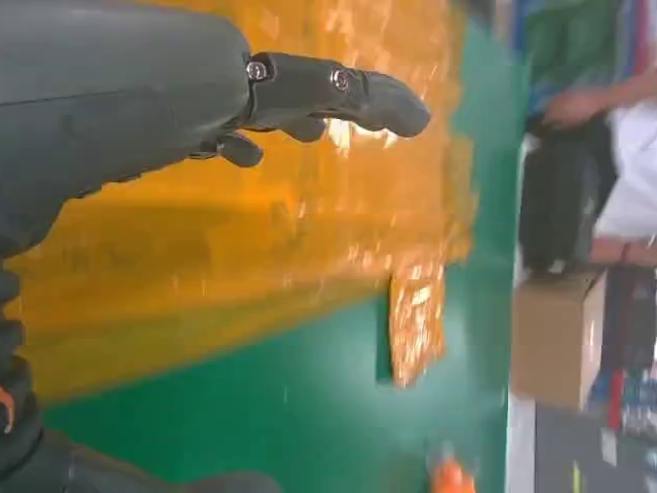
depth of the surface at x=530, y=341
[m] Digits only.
0.810
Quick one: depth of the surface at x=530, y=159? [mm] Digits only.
836
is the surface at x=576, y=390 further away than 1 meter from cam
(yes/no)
no
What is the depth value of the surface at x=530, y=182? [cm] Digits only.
83.1
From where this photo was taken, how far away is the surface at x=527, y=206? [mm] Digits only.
832
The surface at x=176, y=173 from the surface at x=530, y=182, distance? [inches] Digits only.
29.6
